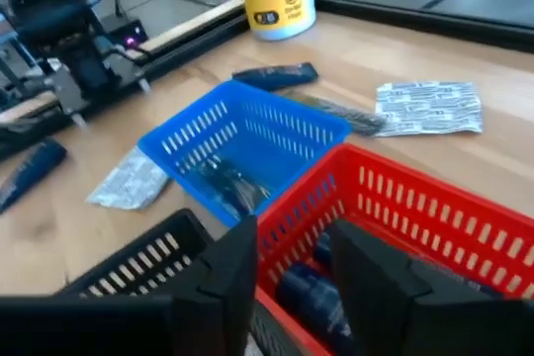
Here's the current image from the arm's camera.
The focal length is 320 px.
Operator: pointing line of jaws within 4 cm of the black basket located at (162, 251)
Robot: no
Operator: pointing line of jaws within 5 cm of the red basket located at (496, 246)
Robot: no
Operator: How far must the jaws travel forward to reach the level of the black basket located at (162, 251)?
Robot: The black basket located at (162, 251): 89 mm.
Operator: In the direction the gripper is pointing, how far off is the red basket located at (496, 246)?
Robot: Roughly 48 mm.
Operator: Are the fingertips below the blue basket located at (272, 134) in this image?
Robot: Yes.
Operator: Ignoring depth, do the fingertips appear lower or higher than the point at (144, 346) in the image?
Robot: In the image, the fingertips appear higher than the point at (144, 346).
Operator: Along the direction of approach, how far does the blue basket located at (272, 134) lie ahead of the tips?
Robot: Around 205 mm to go.
